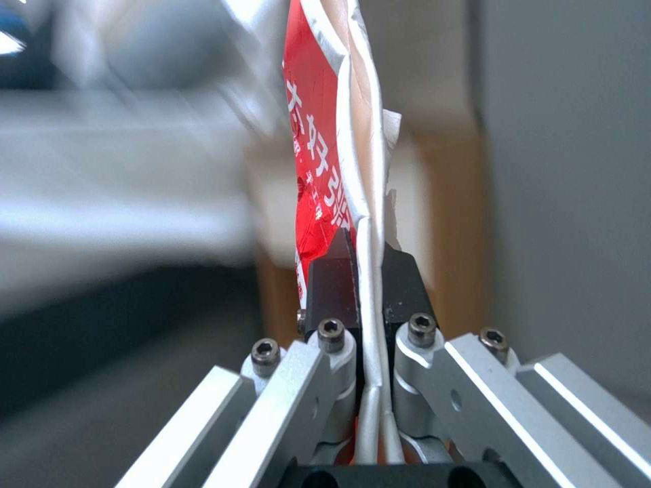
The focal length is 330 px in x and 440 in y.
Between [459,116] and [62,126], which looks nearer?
[62,126]

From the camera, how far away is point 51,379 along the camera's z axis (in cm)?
50.3

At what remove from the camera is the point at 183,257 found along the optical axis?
620 mm

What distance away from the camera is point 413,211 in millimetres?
470

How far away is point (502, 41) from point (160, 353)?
2.521 ft

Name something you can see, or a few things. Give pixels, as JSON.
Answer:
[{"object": "red-and-white wrapper", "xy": [325, 169]}]

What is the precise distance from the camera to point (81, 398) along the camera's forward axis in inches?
20.90

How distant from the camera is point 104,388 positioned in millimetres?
554

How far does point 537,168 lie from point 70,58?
0.884 meters

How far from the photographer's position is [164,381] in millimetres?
626

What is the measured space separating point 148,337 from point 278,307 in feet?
0.852

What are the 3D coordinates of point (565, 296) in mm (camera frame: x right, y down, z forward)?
(431, 71, 588)

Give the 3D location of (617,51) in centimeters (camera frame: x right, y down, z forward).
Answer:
(44.5, -22.1, 49.8)

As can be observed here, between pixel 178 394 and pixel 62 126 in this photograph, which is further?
pixel 178 394

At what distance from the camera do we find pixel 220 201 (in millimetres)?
638

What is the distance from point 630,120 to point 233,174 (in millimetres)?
668

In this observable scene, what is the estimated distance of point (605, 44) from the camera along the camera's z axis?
0.507m
